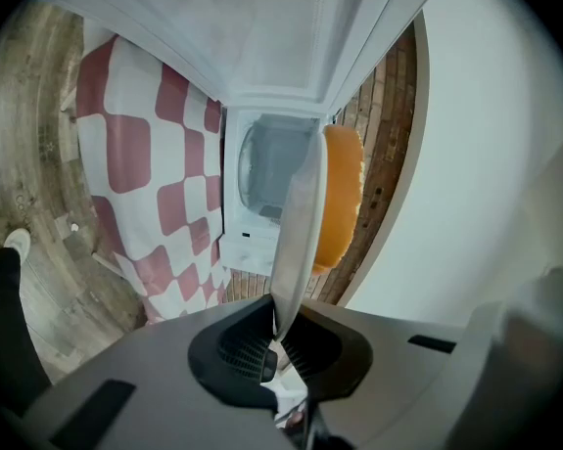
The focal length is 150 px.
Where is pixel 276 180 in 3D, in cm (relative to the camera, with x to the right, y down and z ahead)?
(-1.8, -17.3, 55.7)

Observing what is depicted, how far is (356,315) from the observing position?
6.8cm

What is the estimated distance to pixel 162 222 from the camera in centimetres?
18.9

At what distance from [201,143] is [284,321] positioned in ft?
1.004

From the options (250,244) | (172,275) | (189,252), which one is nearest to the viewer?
(172,275)

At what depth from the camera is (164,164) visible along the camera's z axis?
0.170 m

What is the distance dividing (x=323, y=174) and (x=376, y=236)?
78.7 centimetres

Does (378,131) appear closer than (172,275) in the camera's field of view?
No

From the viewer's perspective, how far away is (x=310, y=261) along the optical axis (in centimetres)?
7.0

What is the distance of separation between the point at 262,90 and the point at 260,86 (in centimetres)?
1.2

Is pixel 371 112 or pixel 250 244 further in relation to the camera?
pixel 371 112

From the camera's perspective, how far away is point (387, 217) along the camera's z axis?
24.97 inches

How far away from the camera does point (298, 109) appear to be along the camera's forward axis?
10.05 inches

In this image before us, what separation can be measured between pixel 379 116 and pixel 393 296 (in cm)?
100.1

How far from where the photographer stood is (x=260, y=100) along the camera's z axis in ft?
0.782

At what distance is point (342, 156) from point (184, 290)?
35.0 cm

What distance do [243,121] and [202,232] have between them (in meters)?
0.275

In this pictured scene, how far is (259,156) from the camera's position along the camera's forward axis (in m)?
0.504

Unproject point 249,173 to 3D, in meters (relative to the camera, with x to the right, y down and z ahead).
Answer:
(-0.100, -0.161, 0.441)

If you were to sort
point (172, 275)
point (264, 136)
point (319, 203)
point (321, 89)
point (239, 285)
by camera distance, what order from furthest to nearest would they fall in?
1. point (239, 285)
2. point (264, 136)
3. point (172, 275)
4. point (321, 89)
5. point (319, 203)

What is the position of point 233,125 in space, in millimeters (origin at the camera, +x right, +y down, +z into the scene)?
(-104, -221, 280)

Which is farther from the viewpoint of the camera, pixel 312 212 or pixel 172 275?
pixel 172 275

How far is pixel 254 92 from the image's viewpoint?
0.703 ft
